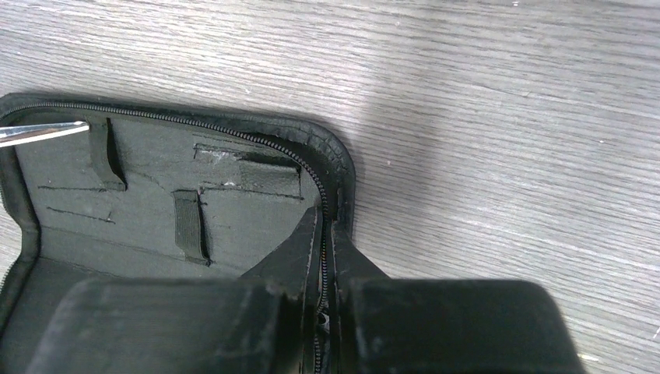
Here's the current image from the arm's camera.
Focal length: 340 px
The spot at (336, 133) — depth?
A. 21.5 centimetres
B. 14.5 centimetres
B. 14.5 centimetres
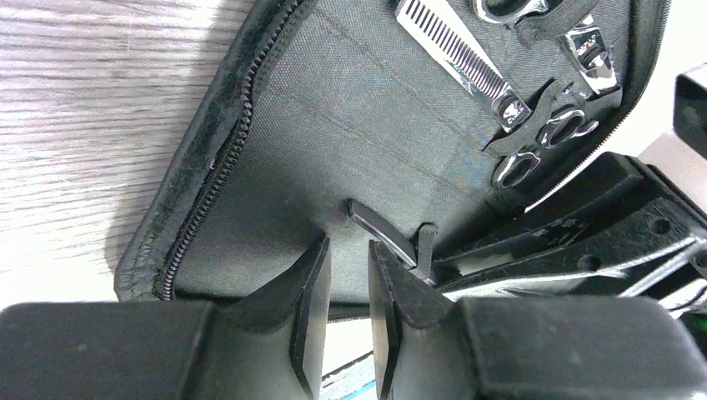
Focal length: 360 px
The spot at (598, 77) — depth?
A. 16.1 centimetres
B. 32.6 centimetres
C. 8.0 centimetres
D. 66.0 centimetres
A. 16.1 centimetres
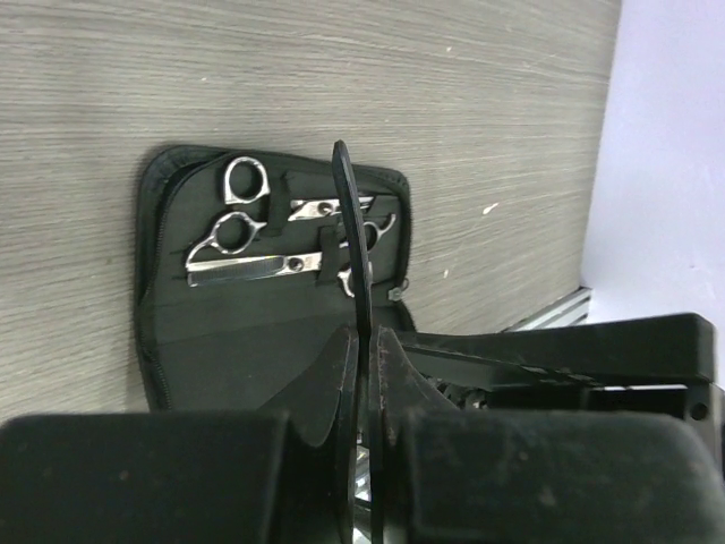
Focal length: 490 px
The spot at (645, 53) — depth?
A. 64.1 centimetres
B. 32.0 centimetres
A. 64.1 centimetres
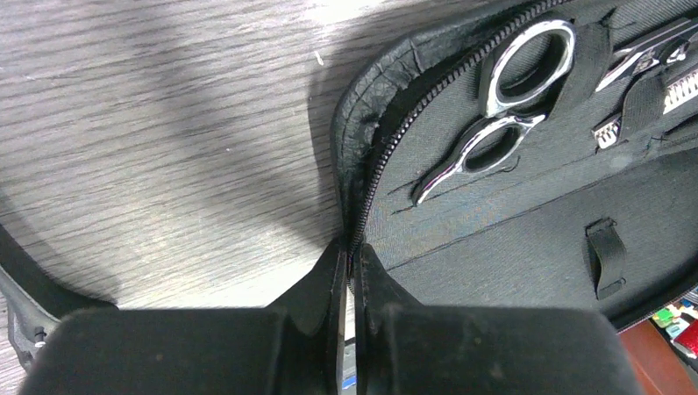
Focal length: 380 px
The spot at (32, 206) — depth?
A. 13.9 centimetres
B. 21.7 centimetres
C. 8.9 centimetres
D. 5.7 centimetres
C. 8.9 centimetres
